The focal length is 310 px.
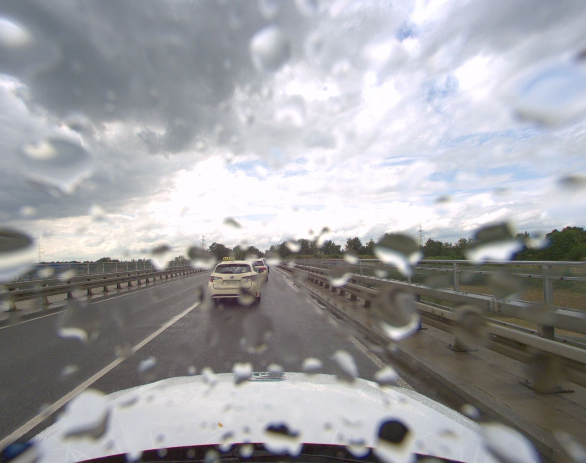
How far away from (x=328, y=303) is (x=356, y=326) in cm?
315

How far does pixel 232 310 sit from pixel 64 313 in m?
4.83

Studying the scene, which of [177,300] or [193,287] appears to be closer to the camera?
[177,300]

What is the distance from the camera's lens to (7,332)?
5678mm

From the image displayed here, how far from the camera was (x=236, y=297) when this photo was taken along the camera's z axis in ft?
30.7

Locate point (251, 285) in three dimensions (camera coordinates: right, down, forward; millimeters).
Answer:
(-1337, 1697, 9544)

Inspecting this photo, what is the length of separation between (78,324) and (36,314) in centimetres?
252

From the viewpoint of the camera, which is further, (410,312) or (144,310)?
(144,310)

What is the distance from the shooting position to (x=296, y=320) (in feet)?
23.7

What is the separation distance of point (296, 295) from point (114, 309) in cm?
647

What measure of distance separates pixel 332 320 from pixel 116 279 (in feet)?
36.6

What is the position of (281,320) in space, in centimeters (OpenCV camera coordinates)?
(-30, 208, 708)

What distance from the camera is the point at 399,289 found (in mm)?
6508

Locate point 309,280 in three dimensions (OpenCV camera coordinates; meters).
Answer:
(0.89, 2.88, 18.03)

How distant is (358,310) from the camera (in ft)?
26.7

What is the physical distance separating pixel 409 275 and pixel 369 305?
4.30ft

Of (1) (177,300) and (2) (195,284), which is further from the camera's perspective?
(2) (195,284)

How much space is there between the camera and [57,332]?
578 cm

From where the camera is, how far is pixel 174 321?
277 inches

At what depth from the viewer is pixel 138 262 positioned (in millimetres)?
24574

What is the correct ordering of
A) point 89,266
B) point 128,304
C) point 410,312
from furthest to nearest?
point 89,266 → point 128,304 → point 410,312

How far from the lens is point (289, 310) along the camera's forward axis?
8739mm

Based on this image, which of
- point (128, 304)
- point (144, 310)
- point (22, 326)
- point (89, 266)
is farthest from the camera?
point (89, 266)
